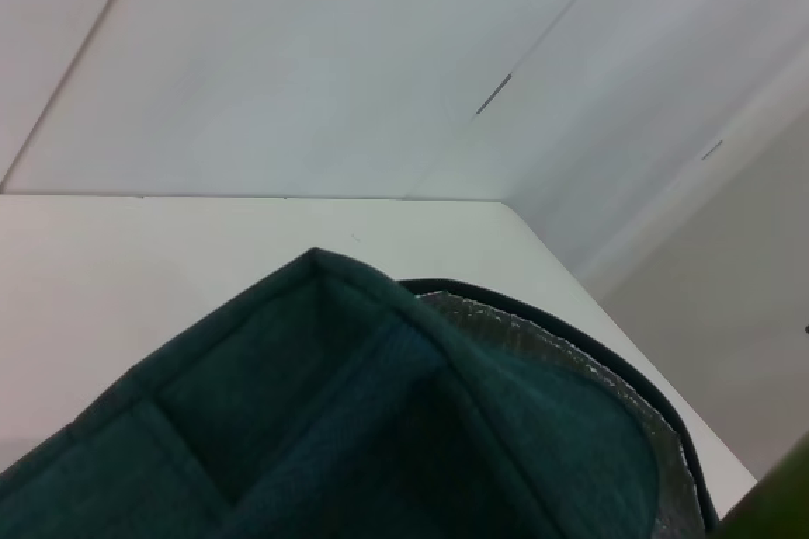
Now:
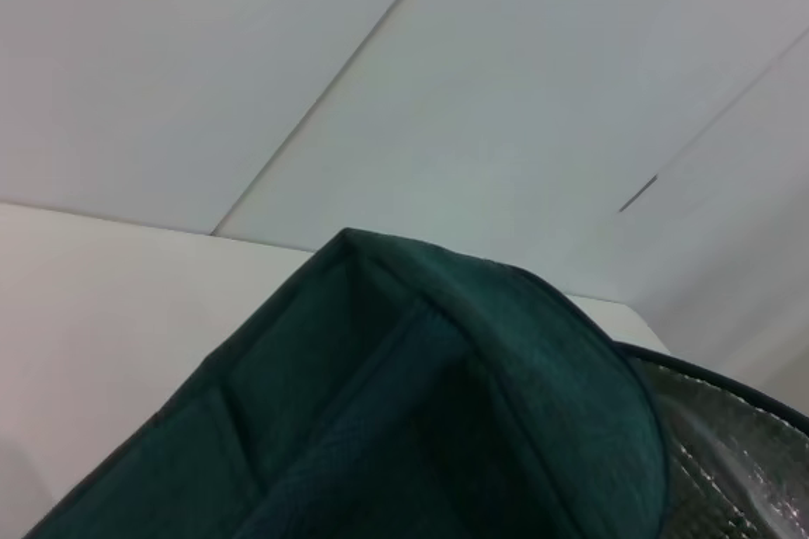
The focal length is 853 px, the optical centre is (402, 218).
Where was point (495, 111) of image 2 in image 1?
[315, 27]
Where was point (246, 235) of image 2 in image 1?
[43, 187]
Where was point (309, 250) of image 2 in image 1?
[127, 194]
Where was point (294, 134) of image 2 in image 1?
[72, 75]
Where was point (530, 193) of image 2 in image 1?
[374, 106]
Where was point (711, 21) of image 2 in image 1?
out of view
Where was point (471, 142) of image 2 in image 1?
[294, 62]
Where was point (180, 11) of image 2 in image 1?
out of view
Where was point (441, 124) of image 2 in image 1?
[254, 46]
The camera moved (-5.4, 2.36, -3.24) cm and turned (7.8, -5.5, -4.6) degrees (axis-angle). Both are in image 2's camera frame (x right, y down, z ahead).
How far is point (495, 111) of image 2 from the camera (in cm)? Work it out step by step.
Same point in image 1: (315, 27)
Lens distortion: small
Without the rotation = (315, 27) rotated by (-7.8, 5.5, 4.6) degrees = (409, 144)
Shift in x = 409 - 495 = -86 px
Pixels from centre = 409 - 402 = 7 px
Depth = (focal length · move right - pixels from centre · move ahead) / shift = (853 · (-5.4) - 7 · (-3.24)) / (-86) = (-4606.2 - (-22.68)) / (-86) = -4583.52 / (-86) = 53.3 cm
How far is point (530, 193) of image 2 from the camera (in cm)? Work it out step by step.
Same point in image 1: (374, 106)
Lens distortion: small
Without the rotation = (374, 106) rotated by (-7.8, 5.5, 4.6) degrees = (460, 224)
Shift in x = 460 - 530 = -70 px
Pixels from centre = 460 - 402 = 58 px
Depth = (focal length · move right - pixels from centre · move ahead) / shift = (853 · (-5.4) - 58 · (-3.24)) / (-70) = (-4606.2 - (-187.92)) / (-70) = -4418.28 / (-70) = 63.1 cm
